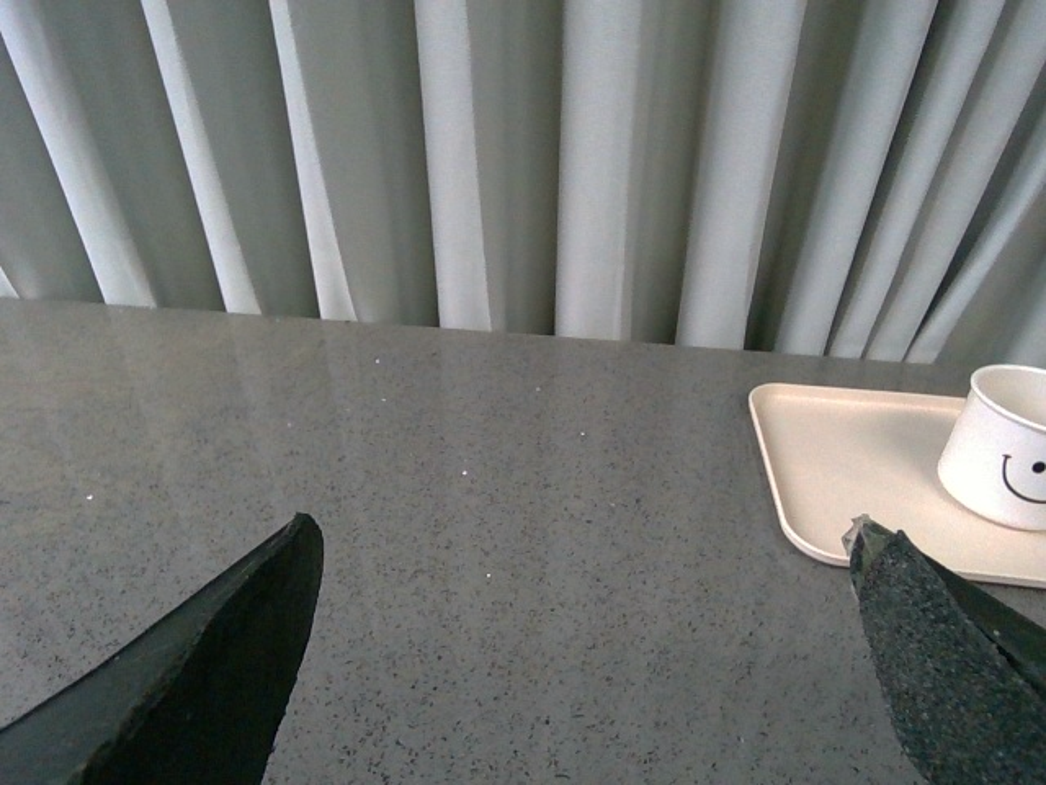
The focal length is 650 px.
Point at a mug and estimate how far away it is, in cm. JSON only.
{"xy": [992, 458], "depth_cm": 41.9}
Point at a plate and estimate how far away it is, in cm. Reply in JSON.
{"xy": [847, 453], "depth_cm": 52.1}
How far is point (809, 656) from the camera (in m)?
0.36
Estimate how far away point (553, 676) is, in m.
0.34
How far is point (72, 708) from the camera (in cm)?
6.2
